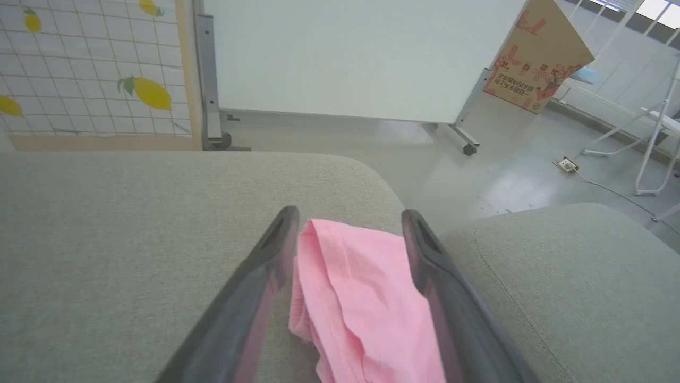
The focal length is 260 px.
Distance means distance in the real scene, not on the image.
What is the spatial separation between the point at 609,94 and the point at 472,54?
1654 mm

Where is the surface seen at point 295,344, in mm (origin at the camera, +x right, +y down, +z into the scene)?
(-33, 115, 192)

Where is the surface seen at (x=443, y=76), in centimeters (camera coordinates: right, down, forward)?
(43.0, -47.2, 108.7)

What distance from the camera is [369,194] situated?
36.3 cm

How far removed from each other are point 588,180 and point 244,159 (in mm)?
1734

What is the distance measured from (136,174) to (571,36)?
2232 mm

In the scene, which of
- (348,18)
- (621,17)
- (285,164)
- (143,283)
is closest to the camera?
(143,283)

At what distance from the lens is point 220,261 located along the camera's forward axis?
225 mm

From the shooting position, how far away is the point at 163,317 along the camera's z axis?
0.18 meters

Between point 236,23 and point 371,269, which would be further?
point 236,23

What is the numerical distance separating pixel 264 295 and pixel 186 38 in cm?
75.4

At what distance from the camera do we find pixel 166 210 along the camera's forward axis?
0.25 metres

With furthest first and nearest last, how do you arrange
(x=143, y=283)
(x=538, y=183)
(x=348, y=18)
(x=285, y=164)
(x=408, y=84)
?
(x=538, y=183) → (x=408, y=84) → (x=348, y=18) → (x=285, y=164) → (x=143, y=283)

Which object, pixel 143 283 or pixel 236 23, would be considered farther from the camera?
pixel 236 23

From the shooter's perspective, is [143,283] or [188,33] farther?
[188,33]

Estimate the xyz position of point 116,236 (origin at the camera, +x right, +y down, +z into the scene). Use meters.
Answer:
(-0.190, 0.040, 0.217)

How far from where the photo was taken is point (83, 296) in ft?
0.58

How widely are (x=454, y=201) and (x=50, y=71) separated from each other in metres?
1.21

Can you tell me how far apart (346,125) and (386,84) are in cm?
26.4

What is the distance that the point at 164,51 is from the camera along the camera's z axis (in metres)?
0.62

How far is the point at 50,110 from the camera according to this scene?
62.6 centimetres

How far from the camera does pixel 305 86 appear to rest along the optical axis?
953 millimetres

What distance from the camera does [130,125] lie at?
0.71m
